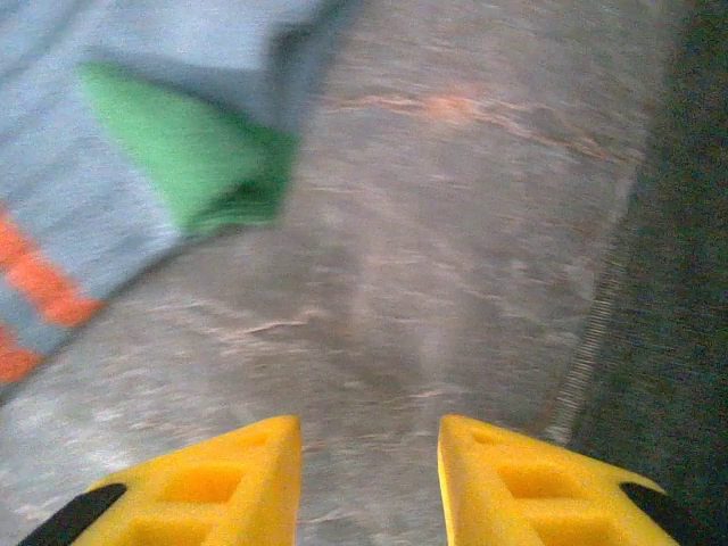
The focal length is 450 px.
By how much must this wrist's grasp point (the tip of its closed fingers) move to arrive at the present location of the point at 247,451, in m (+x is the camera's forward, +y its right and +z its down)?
(-0.019, -0.021, -0.005)

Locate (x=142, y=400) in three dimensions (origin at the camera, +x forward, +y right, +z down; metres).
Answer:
(0.121, -0.062, 0.036)

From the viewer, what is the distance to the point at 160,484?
0.212ft

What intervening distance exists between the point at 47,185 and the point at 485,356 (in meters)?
0.131

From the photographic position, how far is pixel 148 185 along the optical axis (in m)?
0.120

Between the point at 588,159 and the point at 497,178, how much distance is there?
31 millimetres

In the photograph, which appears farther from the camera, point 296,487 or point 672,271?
point 672,271

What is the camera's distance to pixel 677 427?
14.3 centimetres

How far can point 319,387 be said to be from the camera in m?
0.128

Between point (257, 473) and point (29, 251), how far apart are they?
95 millimetres

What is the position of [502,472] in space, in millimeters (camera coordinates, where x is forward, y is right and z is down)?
(70, 21, 32)

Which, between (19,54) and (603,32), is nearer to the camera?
(19,54)

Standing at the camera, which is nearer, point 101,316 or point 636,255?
point 101,316

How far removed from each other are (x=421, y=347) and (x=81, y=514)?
9.2cm

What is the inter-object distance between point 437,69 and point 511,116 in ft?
0.086

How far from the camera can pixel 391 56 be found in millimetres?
129

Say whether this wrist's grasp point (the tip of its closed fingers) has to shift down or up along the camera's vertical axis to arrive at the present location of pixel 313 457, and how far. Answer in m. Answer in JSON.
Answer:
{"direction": "down", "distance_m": 0.019}

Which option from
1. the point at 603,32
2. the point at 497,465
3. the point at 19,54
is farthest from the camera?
the point at 603,32

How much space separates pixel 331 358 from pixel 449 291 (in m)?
0.040

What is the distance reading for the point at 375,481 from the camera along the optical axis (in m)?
0.131

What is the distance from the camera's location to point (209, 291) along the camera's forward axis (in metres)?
0.123

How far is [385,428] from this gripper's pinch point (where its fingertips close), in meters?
0.039

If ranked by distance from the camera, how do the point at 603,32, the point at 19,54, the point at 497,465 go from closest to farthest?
the point at 497,465 < the point at 19,54 < the point at 603,32

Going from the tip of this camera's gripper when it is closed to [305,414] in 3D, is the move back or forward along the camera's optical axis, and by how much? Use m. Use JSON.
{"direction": "forward", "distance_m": 0.034}

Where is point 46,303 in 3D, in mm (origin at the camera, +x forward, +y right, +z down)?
(117, -86, 9)

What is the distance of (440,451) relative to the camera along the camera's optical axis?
91mm

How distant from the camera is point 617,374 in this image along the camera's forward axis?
0.141 m
